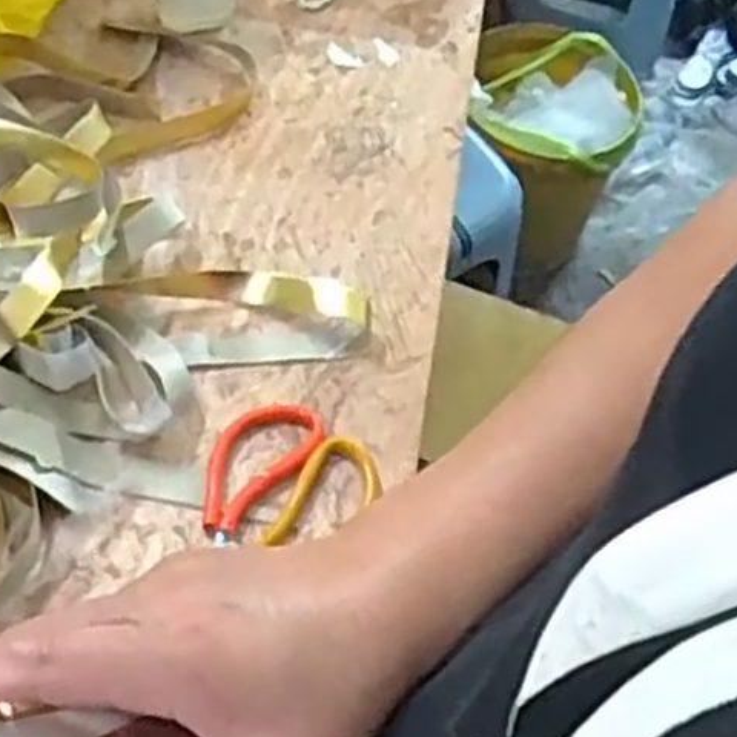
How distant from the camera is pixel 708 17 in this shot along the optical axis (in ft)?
6.66

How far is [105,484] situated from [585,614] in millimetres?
545

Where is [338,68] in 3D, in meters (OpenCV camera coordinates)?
(-0.026, -0.260, 0.943)

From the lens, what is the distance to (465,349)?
1168 millimetres

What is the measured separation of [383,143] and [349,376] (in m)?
0.22

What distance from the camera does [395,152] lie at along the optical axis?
890 millimetres

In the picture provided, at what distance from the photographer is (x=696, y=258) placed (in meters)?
0.41

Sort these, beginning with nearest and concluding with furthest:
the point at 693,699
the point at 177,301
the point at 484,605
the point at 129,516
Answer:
the point at 693,699, the point at 484,605, the point at 129,516, the point at 177,301

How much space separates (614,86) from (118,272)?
1.00m

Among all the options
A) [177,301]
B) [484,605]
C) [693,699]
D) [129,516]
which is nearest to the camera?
[693,699]

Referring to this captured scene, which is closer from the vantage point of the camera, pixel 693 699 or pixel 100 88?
pixel 693 699

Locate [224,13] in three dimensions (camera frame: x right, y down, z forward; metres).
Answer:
(-0.124, -0.307, 0.935)

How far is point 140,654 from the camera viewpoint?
12.55 inches

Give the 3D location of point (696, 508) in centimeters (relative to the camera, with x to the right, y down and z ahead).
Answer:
(5.3, 2.2, 18.8)

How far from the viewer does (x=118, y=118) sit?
86.5cm

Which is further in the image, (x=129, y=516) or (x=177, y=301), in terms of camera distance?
(x=177, y=301)

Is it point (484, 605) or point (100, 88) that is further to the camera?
point (100, 88)

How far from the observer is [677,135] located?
6.318 ft

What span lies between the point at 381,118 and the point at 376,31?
4.43 inches

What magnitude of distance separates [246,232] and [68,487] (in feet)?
0.80

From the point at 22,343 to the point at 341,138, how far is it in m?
0.32

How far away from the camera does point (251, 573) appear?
13.76 inches

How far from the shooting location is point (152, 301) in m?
0.78
